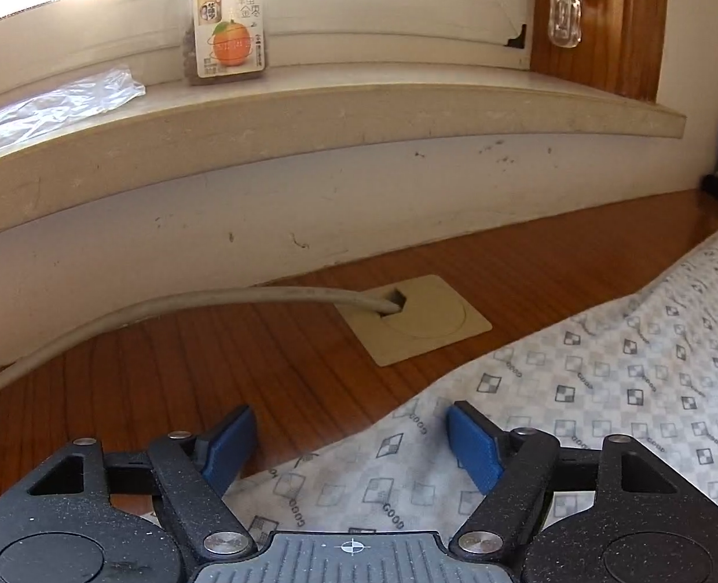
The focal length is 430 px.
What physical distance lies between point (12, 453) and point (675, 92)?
62.7 cm

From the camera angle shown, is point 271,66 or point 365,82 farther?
point 271,66

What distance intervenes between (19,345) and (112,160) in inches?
4.70

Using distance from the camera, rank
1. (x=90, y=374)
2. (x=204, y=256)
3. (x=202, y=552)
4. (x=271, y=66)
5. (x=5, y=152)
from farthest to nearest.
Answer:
(x=271, y=66) > (x=204, y=256) > (x=90, y=374) > (x=5, y=152) > (x=202, y=552)

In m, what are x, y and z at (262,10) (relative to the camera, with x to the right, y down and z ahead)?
(-0.049, -0.146, 0.184)

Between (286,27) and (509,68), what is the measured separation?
21.7 centimetres

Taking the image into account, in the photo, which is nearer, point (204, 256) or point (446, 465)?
point (446, 465)

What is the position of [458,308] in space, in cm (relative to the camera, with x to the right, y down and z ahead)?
(5.3, 0.9, 22.5)

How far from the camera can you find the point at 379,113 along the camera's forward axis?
7.02 inches

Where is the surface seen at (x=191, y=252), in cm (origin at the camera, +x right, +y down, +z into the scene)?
(-8.4, -2.0, 20.6)

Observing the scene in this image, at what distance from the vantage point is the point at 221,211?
0.205 meters

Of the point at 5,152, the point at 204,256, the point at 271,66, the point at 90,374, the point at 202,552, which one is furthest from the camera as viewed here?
the point at 271,66

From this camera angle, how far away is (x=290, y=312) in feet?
0.718

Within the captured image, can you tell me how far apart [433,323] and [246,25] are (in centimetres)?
17.9

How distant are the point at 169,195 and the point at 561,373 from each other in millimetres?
196

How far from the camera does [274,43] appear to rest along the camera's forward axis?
253 mm

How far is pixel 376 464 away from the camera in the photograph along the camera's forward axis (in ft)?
0.452

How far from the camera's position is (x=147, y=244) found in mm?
191

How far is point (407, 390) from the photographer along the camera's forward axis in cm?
17.9

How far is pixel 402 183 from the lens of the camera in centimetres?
25.0

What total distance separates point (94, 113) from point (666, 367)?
0.933ft

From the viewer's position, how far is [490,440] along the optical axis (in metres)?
0.108

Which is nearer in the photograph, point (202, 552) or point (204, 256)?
point (202, 552)
